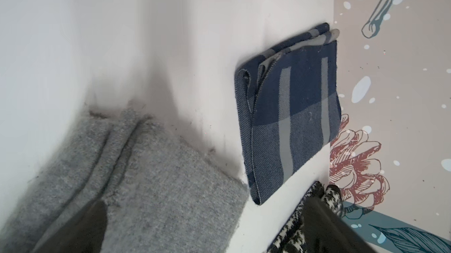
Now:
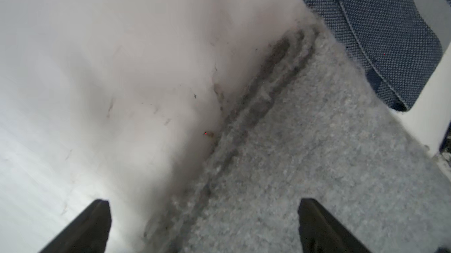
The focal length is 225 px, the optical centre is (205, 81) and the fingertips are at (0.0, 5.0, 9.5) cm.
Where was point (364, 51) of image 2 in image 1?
[252, 159]
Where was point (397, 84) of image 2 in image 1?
[260, 186]
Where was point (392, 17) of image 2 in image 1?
[269, 149]
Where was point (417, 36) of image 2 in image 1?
[275, 166]
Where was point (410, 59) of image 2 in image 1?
[269, 176]
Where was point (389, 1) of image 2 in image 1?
[270, 140]
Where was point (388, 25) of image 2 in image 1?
[266, 152]
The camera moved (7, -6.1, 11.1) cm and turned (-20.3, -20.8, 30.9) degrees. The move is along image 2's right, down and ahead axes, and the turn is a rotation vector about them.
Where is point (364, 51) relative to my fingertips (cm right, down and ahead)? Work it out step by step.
Match in image 1: (252, 159)
Lens distortion: small, but non-square pixels can throw off triangulation
Depth ~ 18.5 cm
Right of the camera ~ 13.1 cm
Down from the camera ~ -2.3 cm
From the fingertips = (right, down, depth) - fingertips = (13.1, -2.3, 18.5) - (0.0, 5.0, 9.5) = (13.1, -7.3, 9.0) cm
Between the fingers? no
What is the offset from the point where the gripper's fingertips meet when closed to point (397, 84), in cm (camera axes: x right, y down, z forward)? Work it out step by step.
Match in image 1: (260, 186)
Lens distortion: small, but non-square pixels can throw off triangulation
Depth ~ 19.0 cm
Right of the camera = (x - centre x) * depth / focal length = (397 - 205) * 19.0 / 225 = 16.2 cm
Down from the camera = (y - centre y) * depth / focal length = (84 - 81) * 19.0 / 225 = 0.3 cm
From the fingertips = (right, down, depth) - fingertips = (16.2, 0.3, 19.0) - (0.0, 5.0, 9.5) = (16.2, -4.7, 9.5) cm
Between the fingers? no
